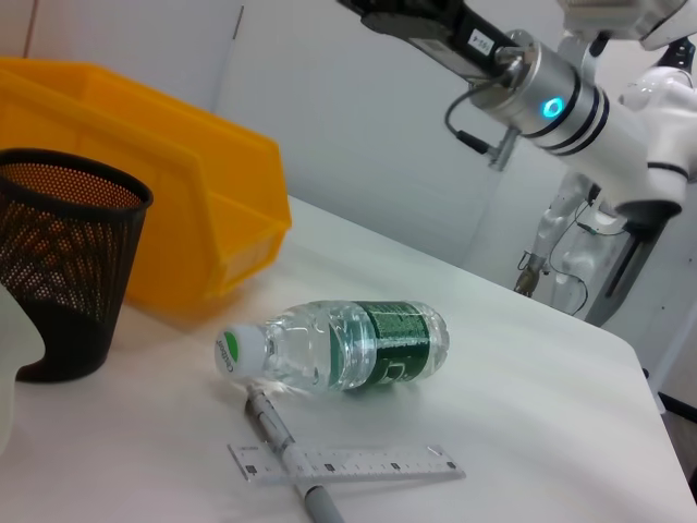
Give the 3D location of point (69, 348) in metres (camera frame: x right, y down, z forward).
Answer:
(-0.145, 0.045, 0.357)

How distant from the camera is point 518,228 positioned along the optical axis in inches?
110.82

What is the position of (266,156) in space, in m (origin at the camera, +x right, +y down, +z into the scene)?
(-0.062, -0.090, 0.550)

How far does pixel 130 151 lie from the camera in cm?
43.7

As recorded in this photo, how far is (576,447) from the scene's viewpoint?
20.09 inches

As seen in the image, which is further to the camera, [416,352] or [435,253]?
[435,253]

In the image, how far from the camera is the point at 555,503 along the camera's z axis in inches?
16.77

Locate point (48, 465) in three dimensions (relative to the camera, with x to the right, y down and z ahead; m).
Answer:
(-0.133, 0.092, 0.305)

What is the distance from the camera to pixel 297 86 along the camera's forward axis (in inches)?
35.81

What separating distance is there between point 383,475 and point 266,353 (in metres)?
0.097

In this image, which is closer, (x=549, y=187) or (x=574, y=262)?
(x=574, y=262)

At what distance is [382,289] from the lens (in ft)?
2.238

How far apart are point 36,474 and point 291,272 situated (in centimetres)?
35.8

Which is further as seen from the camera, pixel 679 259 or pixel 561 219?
pixel 561 219

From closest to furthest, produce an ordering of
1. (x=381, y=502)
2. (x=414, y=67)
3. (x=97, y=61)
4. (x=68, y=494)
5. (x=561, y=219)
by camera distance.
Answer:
(x=68, y=494), (x=381, y=502), (x=97, y=61), (x=414, y=67), (x=561, y=219)

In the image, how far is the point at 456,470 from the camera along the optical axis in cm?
41.5

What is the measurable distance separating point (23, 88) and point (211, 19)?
42.3cm

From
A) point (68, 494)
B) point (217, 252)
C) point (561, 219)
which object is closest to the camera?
point (68, 494)

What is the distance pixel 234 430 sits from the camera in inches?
14.85

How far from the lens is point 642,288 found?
6.751 ft

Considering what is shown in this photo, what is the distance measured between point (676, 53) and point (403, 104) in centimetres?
148.3

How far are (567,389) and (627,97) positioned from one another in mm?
1678

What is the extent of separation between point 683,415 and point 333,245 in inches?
110.63
